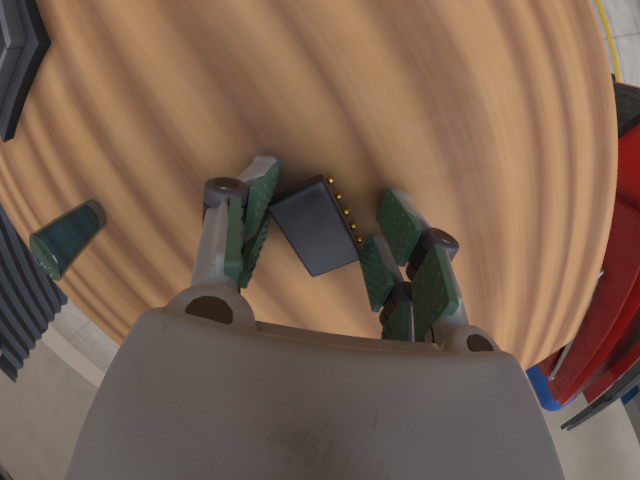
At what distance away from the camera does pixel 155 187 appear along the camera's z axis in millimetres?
133

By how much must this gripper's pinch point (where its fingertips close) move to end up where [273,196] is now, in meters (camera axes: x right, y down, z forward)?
(-0.027, -0.016, 0.002)

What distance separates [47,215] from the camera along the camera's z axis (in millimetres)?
139

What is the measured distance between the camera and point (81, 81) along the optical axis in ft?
0.290

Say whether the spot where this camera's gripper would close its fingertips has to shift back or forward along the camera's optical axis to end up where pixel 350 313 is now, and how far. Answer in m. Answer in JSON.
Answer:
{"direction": "forward", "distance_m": 0.060}

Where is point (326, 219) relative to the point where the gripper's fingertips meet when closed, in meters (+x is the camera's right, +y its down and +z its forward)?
(0.001, -0.004, -0.002)

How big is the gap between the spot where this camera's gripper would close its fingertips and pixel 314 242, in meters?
0.011

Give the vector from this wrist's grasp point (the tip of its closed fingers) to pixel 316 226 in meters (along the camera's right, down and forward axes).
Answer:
(-0.004, 0.000, 0.000)

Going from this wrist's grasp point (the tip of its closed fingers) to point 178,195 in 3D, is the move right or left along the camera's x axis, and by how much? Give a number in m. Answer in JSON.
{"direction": "left", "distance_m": 0.088}

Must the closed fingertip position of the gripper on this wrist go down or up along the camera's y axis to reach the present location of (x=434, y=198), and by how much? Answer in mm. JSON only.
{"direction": "up", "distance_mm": 18}

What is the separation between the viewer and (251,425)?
0.023 meters

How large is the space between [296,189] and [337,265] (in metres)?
0.049

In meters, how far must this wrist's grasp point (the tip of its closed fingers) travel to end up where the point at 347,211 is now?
0.017

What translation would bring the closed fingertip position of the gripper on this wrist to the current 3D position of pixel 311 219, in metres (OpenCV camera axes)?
(-0.006, -0.004, -0.002)

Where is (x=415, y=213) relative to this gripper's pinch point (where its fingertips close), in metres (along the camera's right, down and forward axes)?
(0.040, -0.005, -0.022)

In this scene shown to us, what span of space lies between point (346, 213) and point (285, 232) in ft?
0.113

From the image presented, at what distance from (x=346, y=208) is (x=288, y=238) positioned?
0.116 feet

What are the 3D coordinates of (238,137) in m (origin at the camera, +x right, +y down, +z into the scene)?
(-0.042, -0.053, 0.120)

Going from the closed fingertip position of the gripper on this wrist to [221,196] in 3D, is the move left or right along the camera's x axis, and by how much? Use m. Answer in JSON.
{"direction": "left", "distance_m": 0.033}

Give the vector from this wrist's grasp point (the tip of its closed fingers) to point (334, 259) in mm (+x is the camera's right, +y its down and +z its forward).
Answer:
(6, 17, 11)
